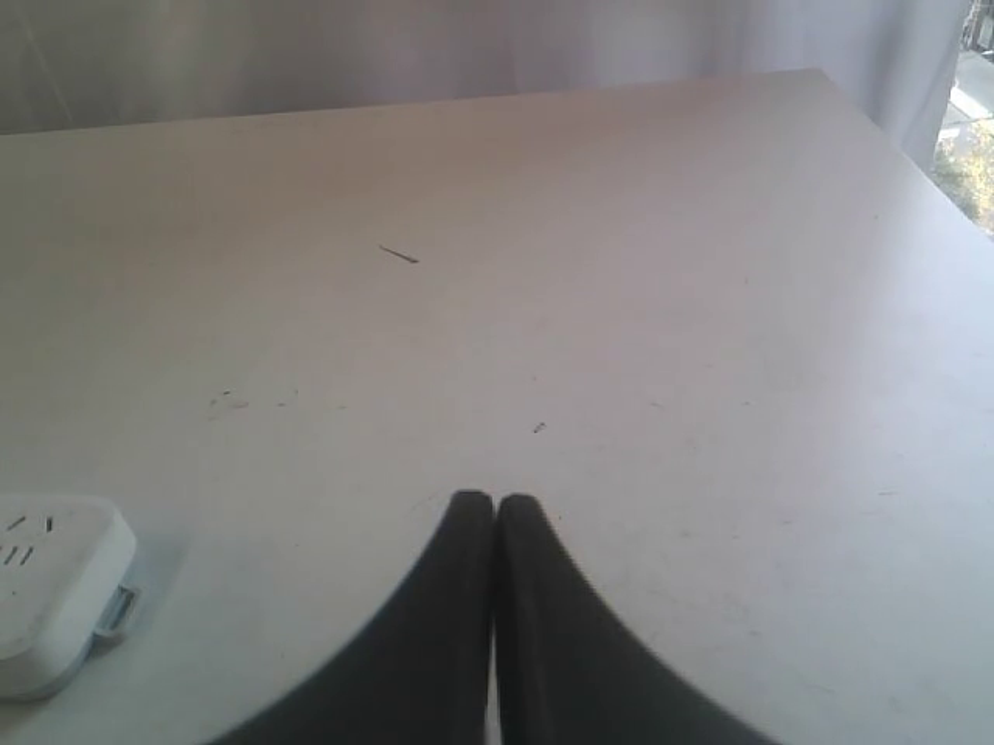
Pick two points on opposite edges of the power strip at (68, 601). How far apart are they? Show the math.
Real size ≈ 6.1 cm
Endpoints: (68, 495), (68, 679)
Size in the image = 679 - 495 = 184 px
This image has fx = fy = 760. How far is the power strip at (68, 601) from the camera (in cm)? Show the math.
Depth = focal length × real size / size in the image = 760 × 6.1 / 184 = 25.2 cm
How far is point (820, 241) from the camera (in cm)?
42.5
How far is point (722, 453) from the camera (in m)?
0.312
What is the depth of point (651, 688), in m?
0.070
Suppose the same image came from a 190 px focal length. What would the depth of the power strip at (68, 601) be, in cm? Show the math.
Depth = focal length × real size / size in the image = 190 × 6.1 / 184 = 6.3 cm
